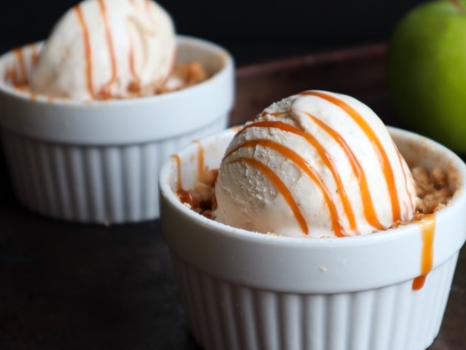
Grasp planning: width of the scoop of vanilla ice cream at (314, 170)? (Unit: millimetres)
57 mm.
